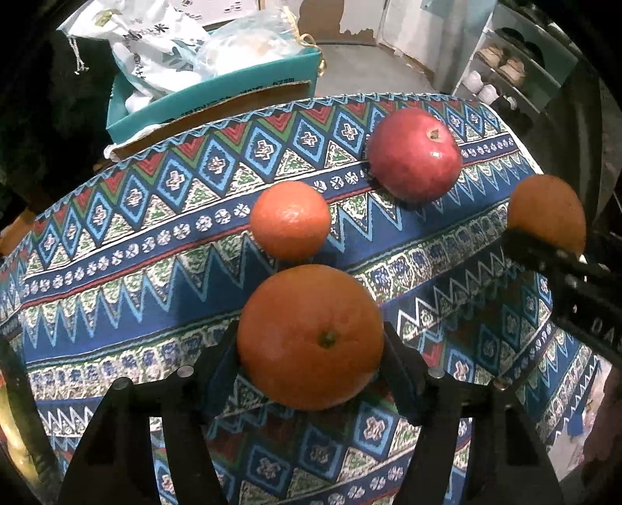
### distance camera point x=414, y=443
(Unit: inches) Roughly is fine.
Depth: 4 in.

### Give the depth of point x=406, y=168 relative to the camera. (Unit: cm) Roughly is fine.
That's 13 cm.

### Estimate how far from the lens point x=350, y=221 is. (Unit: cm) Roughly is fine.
Point x=350, y=221 sits about 16 cm away.

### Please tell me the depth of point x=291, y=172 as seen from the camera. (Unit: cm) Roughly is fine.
17 cm, roughly.

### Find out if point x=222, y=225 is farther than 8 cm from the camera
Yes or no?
yes

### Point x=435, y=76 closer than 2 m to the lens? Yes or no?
yes

